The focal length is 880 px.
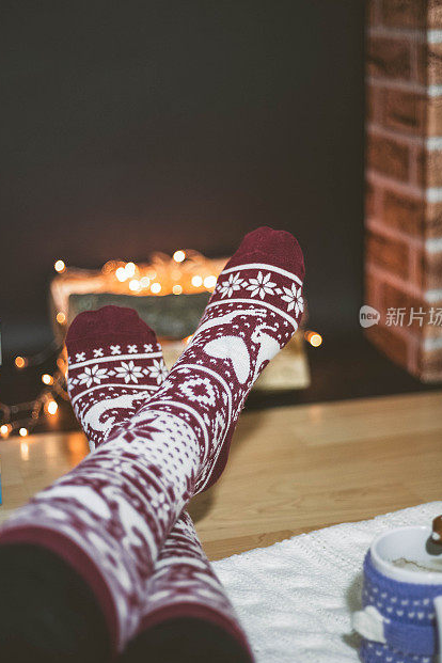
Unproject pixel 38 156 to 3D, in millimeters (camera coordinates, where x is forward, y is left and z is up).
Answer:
(1624, 334, 322)

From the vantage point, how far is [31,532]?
553 millimetres

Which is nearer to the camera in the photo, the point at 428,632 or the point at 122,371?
the point at 428,632

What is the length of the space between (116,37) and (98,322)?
69 cm

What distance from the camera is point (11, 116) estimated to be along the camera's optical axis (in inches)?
62.7

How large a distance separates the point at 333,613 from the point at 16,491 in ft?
1.60

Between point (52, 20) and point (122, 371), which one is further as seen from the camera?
point (52, 20)

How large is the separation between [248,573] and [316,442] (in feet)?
1.30

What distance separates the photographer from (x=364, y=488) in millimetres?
1149

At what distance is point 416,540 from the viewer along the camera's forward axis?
2.36 feet

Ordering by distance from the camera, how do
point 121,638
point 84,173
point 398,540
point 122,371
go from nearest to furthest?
point 121,638, point 398,540, point 122,371, point 84,173

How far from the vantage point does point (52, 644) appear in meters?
0.55

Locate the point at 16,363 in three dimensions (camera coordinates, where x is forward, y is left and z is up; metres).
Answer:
(1.63, 0.38, -0.06)

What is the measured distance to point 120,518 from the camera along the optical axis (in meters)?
0.61

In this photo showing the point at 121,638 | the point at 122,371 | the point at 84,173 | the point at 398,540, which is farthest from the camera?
the point at 84,173

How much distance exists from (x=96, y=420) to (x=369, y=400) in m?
0.61

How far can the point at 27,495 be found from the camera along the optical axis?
1.16 meters

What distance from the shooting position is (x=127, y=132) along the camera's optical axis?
1.65m

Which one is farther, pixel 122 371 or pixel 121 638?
pixel 122 371

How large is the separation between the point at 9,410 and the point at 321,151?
785mm

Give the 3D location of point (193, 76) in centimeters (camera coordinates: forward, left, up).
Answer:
(164, 5, 48)

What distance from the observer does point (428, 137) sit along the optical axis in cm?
146

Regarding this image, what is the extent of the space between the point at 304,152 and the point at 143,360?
777 millimetres
